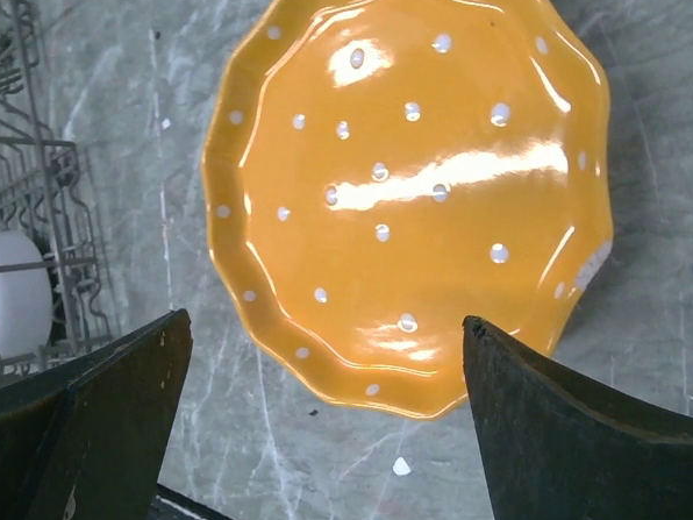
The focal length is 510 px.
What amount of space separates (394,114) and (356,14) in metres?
0.05

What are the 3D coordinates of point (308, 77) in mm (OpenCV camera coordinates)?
(-18, -86, 238)

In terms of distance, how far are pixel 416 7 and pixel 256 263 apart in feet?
0.48

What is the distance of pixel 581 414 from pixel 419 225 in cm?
14.4

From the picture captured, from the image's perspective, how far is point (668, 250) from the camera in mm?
173

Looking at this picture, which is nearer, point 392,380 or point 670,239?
point 670,239

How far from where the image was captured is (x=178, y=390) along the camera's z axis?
0.14 metres

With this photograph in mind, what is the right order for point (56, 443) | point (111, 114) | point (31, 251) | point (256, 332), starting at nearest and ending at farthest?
point (56, 443), point (256, 332), point (111, 114), point (31, 251)

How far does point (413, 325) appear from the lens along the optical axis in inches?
8.78

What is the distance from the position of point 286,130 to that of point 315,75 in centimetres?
3.1

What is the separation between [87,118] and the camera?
0.36 metres

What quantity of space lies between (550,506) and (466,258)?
0.417ft

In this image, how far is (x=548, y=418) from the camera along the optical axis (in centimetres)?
8.6

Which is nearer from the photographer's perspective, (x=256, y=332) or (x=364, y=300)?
(x=364, y=300)

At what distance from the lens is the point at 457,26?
19.5 centimetres

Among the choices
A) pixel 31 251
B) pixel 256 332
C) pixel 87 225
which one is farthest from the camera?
pixel 31 251

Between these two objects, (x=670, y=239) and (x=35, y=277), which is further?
(x=35, y=277)

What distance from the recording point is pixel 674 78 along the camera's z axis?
0.17 m

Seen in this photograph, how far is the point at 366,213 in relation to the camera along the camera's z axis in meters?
0.23

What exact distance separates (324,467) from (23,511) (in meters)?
0.22

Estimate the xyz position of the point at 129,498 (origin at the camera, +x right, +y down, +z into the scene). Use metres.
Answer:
(-0.047, 0.052, 0.108)

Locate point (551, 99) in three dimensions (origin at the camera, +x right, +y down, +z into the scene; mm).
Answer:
(73, -57, 179)

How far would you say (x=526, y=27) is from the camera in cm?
17.7
